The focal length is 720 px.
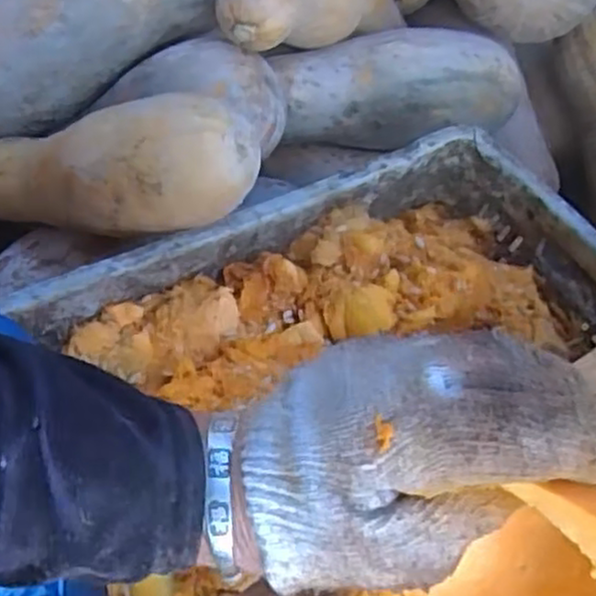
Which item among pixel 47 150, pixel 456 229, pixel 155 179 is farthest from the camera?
pixel 456 229

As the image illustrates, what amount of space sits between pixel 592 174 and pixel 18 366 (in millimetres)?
898

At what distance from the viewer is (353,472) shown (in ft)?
0.859

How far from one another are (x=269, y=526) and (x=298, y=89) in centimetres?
64.5

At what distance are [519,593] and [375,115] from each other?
0.622 metres

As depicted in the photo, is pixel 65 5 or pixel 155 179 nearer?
pixel 155 179

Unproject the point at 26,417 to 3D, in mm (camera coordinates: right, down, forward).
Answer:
(-105, 46, 276)

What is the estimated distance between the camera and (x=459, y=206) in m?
0.826

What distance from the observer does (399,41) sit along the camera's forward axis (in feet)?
2.857

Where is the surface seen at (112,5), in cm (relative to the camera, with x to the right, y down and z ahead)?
(-19.9, -31.8, 73.2)

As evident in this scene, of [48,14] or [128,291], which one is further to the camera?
[48,14]

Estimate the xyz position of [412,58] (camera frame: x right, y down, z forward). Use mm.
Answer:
(133, -282, 854)

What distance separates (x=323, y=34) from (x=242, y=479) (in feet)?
2.262

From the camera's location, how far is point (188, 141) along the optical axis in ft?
1.797

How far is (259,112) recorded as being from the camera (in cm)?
71.5

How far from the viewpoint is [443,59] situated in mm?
862

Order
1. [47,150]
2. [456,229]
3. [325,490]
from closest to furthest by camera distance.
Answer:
[325,490], [47,150], [456,229]

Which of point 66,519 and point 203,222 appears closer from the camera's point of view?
point 66,519

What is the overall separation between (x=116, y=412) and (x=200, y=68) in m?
0.489

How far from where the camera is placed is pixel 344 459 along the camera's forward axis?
0.861 feet

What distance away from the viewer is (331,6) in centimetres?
78.0

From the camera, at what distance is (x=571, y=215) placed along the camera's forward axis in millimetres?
721

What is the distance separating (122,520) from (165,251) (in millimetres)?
345
